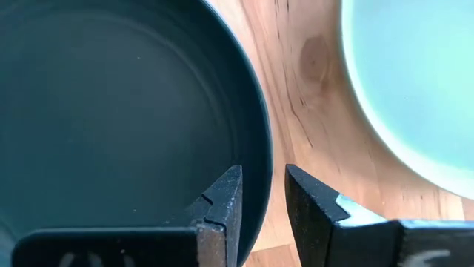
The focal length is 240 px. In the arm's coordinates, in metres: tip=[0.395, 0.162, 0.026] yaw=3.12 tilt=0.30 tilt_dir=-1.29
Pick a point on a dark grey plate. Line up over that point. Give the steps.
Dark grey plate: at (134, 112)
Where the gripper would land: (264, 165)
Gap right in the picture ≈ -0.074 m
Gap up in the picture ≈ 0.028 m
Picture right, in the arm's axes = (cos(yaw), sin(yaw)) = (cos(3.12), sin(3.12)) = (-1.000, 0.022)
Picture up, in the arm's axes = (-sin(yaw), cos(yaw)) = (-0.022, -1.000)
Move = gap right × picture right + gap up × picture up = -0.074 × (-1.000, 0.022) + 0.028 × (-0.022, -1.000) = (0.073, -0.030) m
New position = tip + move = (0.395, 0.162) + (0.073, -0.030) = (0.468, 0.132) m
Length of the move = √(0.073² + (-0.030)²) = 0.079 m
Already lined up (within 0.02 m)? 0.079 ≥ 0.02, so no
